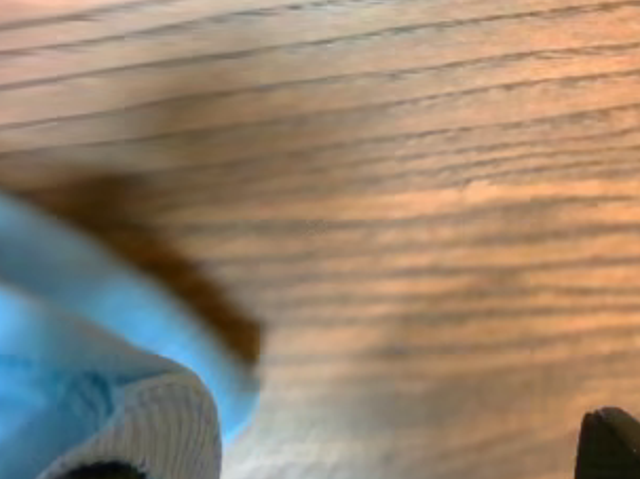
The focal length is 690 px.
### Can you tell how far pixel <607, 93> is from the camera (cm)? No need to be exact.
17 centimetres

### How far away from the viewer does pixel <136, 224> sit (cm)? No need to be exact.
17 centimetres

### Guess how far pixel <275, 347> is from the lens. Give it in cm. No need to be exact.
18 centimetres

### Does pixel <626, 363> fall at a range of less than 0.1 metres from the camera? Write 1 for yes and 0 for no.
0

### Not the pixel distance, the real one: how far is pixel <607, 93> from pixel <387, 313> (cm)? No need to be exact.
8 centimetres

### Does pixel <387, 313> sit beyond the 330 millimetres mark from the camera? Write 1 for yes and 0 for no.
0

